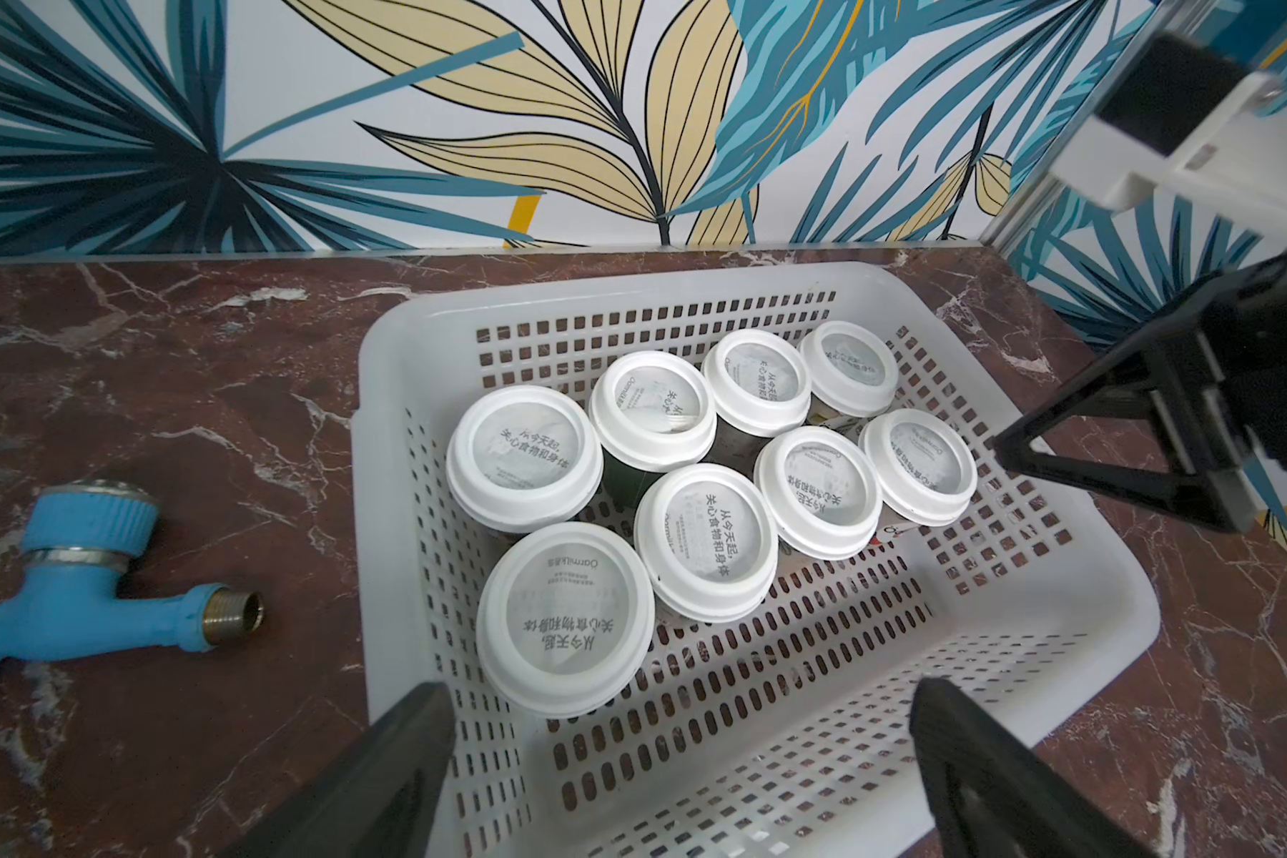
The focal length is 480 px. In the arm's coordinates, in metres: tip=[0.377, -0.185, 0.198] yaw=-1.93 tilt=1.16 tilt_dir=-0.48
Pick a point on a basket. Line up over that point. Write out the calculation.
Basket: at (1110, 593)
Where the gripper would land: (582, 780)
Gap right in the image: about 0.257 m
Gap up in the image: about 0.075 m
Image right, in the arm's axes = (cos(yaw), sin(yaw)) = (cos(-1.93), sin(-1.93)) = (-0.352, -0.936)
Image up, in the arm's axes = (-sin(yaw), cos(yaw)) = (0.936, -0.352)
Move = gap right * image right + gap up * image up = 0.257 * (-0.352, -0.936) + 0.075 * (0.936, -0.352) = (-0.020, -0.267) m
New position = tip + move = (0.377, -0.185) + (-0.020, -0.267) = (0.357, -0.452) m
Length of the move = sqrt((-0.020)^2 + (-0.267)^2) = 0.268 m
Lined up to begin with (within 0.02 m)? 0.268 >= 0.02, so no
